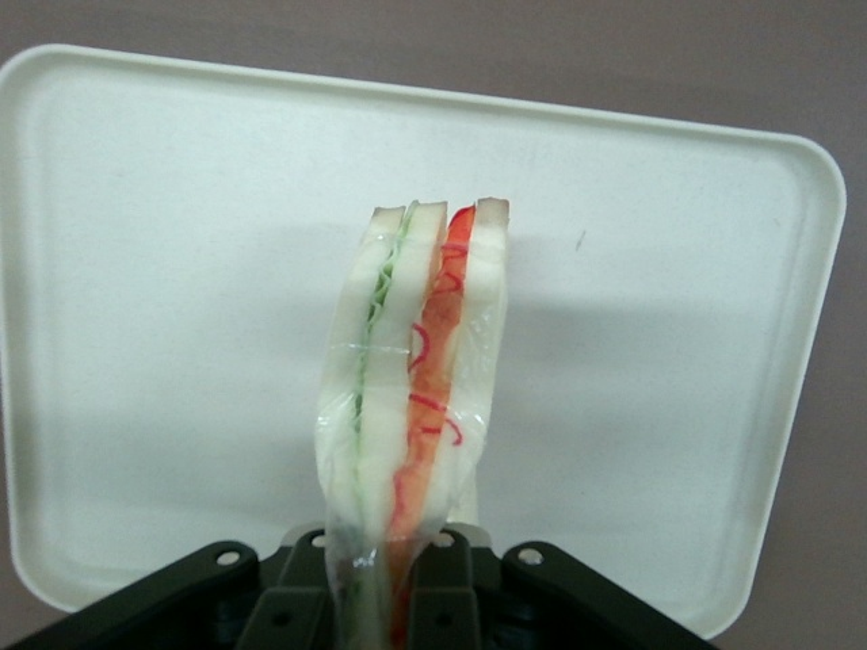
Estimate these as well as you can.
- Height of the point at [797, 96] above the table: 0.0 cm
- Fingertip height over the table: 10.2 cm
